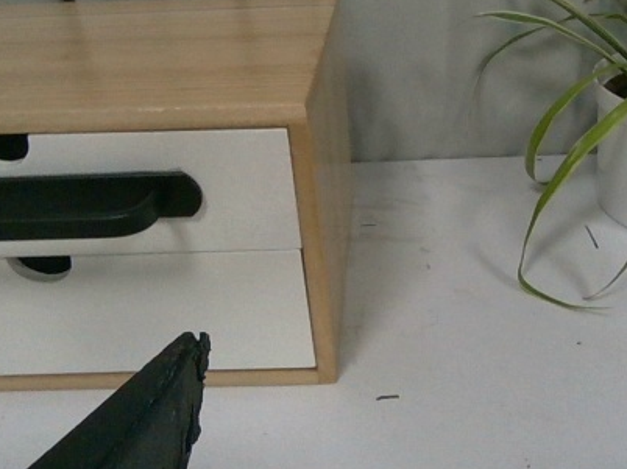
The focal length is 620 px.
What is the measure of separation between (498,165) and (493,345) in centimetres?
29.0

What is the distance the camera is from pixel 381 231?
60.3cm

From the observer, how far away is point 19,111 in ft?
1.14

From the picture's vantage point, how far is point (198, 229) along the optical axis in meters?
0.38

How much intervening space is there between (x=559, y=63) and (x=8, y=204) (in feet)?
1.71

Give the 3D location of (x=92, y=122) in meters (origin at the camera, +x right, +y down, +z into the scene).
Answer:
(-0.117, -0.060, 0.342)

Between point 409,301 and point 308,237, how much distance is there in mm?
171

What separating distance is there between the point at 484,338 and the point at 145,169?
10.83 inches

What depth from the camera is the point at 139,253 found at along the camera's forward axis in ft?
1.28

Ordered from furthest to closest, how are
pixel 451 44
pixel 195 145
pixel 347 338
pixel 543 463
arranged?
pixel 451 44, pixel 347 338, pixel 543 463, pixel 195 145

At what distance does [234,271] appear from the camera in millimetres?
392

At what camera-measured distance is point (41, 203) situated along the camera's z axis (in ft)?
1.16

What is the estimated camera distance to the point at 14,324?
43.5cm

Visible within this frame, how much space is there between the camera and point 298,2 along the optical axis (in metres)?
0.53

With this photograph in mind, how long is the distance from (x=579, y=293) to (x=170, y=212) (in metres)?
0.33

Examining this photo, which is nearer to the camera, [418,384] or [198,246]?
[198,246]

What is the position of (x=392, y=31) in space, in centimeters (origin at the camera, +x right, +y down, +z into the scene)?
(8.0, -20.6, 61.6)

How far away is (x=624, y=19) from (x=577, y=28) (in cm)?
4.5

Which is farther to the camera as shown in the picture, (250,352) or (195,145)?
(250,352)

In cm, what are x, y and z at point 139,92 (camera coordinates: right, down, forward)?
(-9.8, -8.1, 35.8)

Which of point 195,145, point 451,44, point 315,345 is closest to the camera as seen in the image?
point 195,145

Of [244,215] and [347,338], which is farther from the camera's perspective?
[347,338]

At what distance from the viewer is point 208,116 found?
1.093ft
